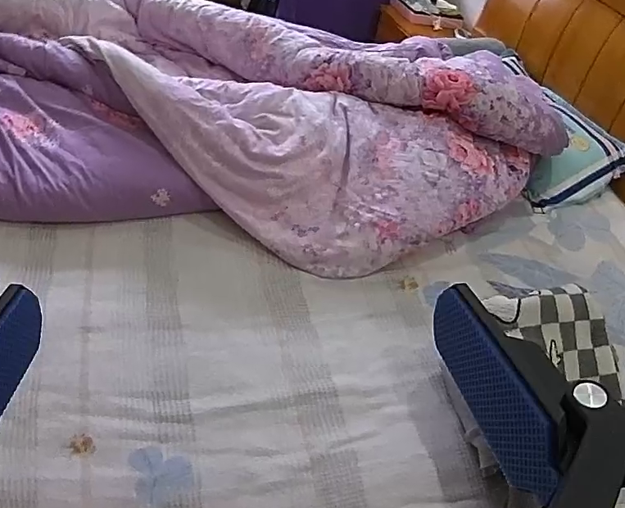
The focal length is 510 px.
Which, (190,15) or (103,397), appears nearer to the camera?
(103,397)

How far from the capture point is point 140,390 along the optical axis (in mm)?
680

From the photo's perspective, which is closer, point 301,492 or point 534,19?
point 301,492

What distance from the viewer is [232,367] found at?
747 millimetres

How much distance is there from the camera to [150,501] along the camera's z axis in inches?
22.60

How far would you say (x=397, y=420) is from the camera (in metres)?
0.742

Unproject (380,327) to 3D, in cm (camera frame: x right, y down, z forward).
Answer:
(11.9, 12.9, 86.4)

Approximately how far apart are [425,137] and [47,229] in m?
0.773

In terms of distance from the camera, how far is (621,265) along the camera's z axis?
1094 millimetres

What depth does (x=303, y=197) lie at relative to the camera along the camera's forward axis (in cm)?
94.4

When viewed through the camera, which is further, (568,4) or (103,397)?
(568,4)

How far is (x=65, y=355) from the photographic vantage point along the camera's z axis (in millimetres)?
681

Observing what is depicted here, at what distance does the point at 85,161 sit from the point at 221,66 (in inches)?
20.15

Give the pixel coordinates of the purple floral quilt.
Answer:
[237, 120]

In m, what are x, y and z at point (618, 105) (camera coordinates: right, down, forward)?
(0.934, -0.381, 1.262)

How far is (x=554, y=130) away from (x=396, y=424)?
0.747 m

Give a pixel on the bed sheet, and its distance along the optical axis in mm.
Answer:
(205, 357), 748 mm

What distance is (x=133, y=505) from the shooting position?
0.562 m

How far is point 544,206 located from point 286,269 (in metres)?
0.719
